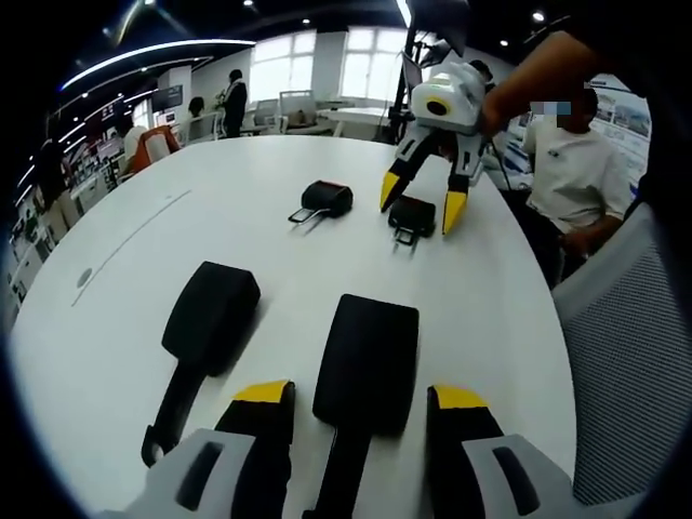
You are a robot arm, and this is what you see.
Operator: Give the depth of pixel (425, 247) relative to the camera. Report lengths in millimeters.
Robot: About 238 mm
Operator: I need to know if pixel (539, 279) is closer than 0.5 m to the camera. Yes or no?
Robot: Yes
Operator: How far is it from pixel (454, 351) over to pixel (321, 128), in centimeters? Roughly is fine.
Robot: About 281 cm
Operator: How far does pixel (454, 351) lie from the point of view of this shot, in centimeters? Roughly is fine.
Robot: About 15 cm
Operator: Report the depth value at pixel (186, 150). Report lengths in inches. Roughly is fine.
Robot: About 23 in
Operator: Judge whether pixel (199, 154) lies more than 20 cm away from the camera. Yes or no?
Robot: Yes
